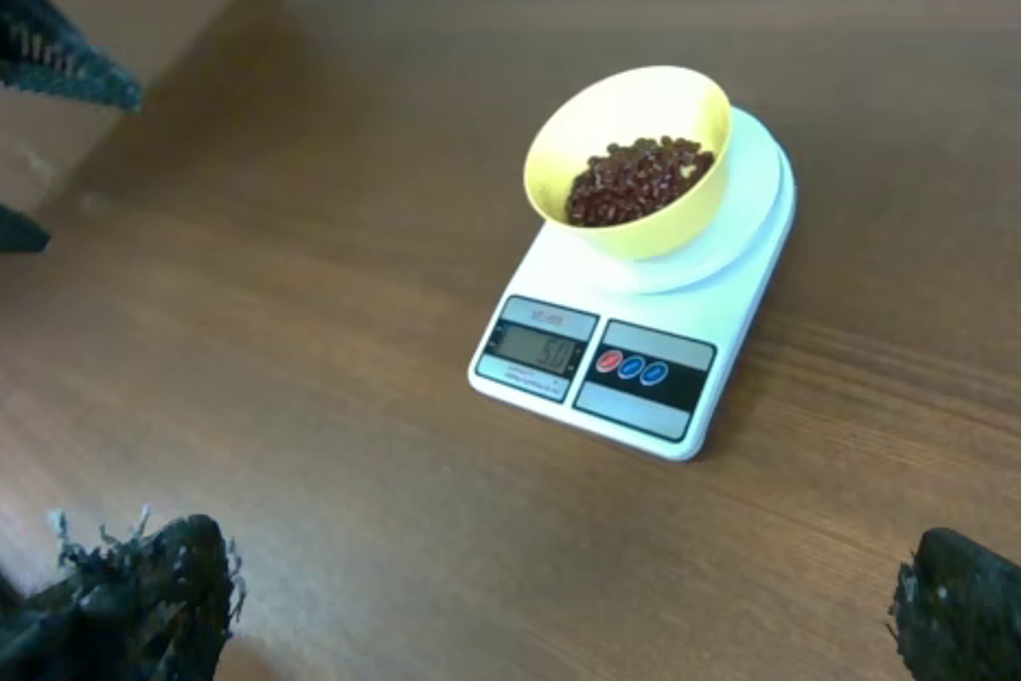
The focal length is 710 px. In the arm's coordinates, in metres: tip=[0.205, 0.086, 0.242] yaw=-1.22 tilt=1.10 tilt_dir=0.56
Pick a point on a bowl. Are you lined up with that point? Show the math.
Bowl: at (656, 101)
Where the gripper would land if lowered straight down: below the picture
Error right in the picture: about -0.023 m
Error up in the picture: about 0.319 m
Picture right, in the arm's axes = (cos(yaw), sin(yaw)) = (cos(-1.22), sin(-1.22)) = (0.344, -0.939)
Picture up, in the arm's axes = (-sin(yaw), cos(yaw)) = (0.939, 0.344)
Move = error right * picture right + error up * picture up = -0.023 * (0.344, -0.939) + 0.319 * (0.939, 0.344) = (0.292, 0.131) m
Target = tip + move = (0.205, 0.086) + (0.292, 0.131) = (0.497, 0.217) m
Length of the move = sqrt(0.292^2 + 0.131^2) = 0.320 m
Lined up (within 0.02 m)? 0.320 >= 0.02, so no
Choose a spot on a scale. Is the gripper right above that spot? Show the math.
Scale: at (616, 333)
Where the gripper would land if lowered straight down: below the picture
Error right in the picture: about -0.068 m
Error up in the picture: about 0.193 m
Picture right, in the arm's axes = (cos(yaw), sin(yaw)) = (cos(-1.22), sin(-1.22)) = (0.344, -0.939)
Picture up, in the arm's axes = (-sin(yaw), cos(yaw)) = (0.939, 0.344)
Move = error right * picture right + error up * picture up = -0.068 * (0.344, -0.939) + 0.193 * (0.939, 0.344) = (0.158, 0.130) m
Target = tip + move = (0.205, 0.086) + (0.158, 0.130) = (0.363, 0.216) m
Length of the move = sqrt(0.158^2 + 0.130^2) = 0.205 m
Lined up (within 0.02 m)? 0.205 >= 0.02, so no
